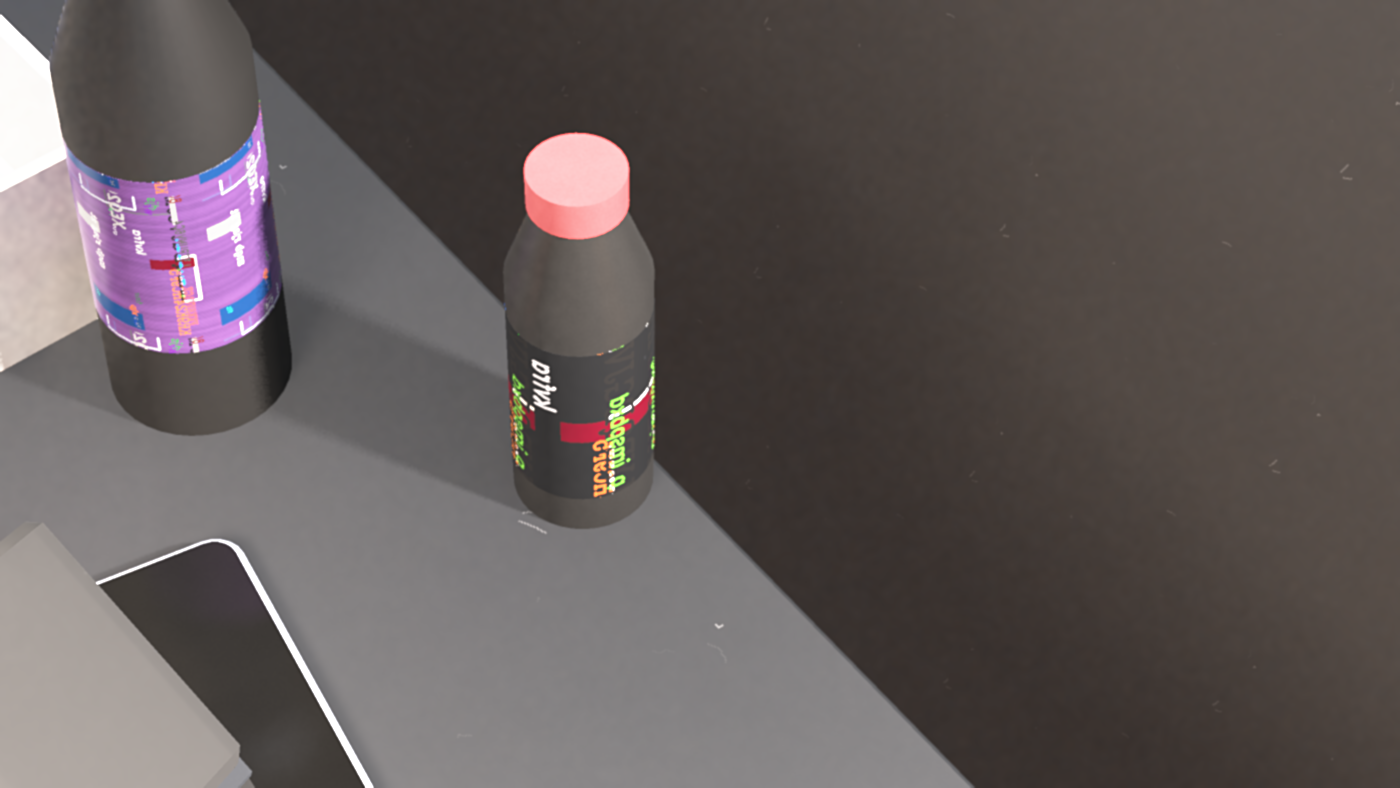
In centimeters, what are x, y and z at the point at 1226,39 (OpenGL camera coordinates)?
(19.0, 12.8, -109.5)

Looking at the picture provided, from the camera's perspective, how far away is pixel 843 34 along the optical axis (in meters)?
1.313

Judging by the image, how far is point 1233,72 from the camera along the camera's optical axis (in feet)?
3.611

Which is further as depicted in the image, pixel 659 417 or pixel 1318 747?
pixel 659 417

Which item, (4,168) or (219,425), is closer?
(219,425)

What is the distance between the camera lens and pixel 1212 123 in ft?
3.692

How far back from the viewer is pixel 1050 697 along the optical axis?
1438 mm

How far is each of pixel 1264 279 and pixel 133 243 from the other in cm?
44.4

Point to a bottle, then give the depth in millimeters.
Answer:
[580, 339], 895 millimeters

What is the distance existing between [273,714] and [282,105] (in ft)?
0.896

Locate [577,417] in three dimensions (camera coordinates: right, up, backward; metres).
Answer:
(-0.037, -0.007, -0.922)

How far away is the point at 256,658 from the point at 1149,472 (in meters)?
0.483

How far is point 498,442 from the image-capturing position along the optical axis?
3.233ft

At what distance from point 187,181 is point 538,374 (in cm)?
11.9

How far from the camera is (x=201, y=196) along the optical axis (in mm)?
909

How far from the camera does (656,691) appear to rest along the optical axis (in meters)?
0.921

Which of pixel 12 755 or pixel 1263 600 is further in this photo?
pixel 1263 600

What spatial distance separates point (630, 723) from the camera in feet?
2.995
